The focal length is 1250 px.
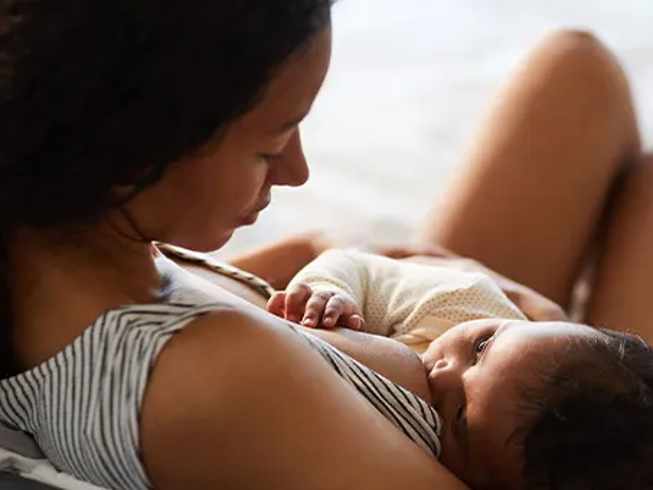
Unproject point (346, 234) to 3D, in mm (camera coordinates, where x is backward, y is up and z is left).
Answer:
(-1528, 13, -25)

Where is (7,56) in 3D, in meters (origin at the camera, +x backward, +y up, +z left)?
(-0.73, 0.11, 0.19)

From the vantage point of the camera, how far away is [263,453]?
78 centimetres

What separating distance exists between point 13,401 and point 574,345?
42cm

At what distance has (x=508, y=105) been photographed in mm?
1491

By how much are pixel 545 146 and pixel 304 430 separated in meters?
0.75

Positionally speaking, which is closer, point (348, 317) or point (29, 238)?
point (29, 238)

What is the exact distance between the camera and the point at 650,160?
4.91 feet

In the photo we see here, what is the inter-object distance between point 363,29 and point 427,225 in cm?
96

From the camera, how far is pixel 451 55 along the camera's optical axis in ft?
7.52

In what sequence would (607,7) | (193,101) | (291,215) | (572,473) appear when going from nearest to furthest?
(193,101) < (572,473) < (291,215) < (607,7)

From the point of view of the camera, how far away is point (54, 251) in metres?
0.84

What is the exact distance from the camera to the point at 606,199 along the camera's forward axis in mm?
1499

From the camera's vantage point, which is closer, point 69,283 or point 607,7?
point 69,283

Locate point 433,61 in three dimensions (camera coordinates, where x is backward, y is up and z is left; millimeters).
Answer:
(-2275, 335, -194)

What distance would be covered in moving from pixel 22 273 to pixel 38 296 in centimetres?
2

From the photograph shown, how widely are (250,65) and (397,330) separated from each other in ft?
1.53

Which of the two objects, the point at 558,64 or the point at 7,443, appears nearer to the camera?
the point at 7,443

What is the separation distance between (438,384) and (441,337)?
0.20ft

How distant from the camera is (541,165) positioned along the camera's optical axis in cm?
143

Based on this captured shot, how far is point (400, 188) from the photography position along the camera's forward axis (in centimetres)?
191

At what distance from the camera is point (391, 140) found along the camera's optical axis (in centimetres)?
201

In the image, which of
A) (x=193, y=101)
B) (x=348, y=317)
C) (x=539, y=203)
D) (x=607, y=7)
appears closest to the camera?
(x=193, y=101)
